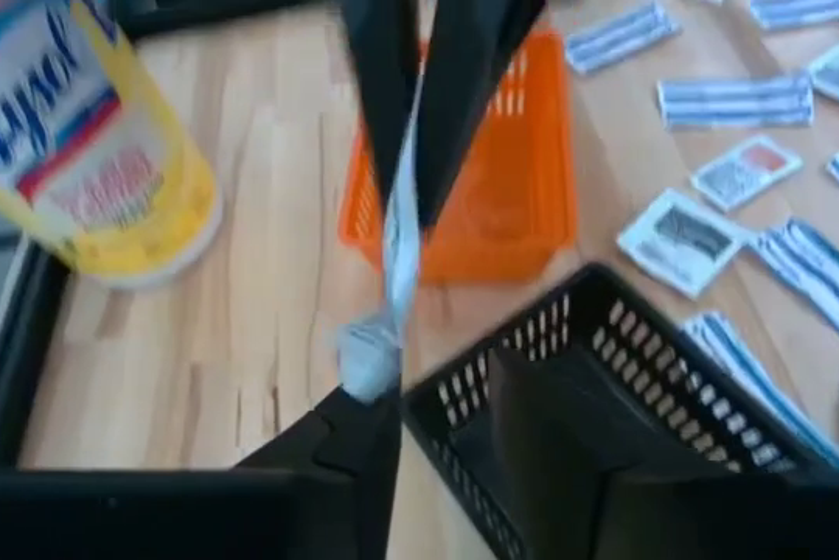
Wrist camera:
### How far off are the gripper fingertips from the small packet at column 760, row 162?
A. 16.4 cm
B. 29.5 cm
B

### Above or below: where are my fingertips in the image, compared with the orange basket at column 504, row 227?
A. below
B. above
A

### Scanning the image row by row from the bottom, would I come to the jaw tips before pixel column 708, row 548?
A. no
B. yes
A

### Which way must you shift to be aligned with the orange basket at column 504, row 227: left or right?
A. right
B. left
A

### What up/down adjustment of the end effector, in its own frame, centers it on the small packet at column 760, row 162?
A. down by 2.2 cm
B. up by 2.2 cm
B

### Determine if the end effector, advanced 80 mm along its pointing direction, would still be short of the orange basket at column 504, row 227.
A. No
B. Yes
B

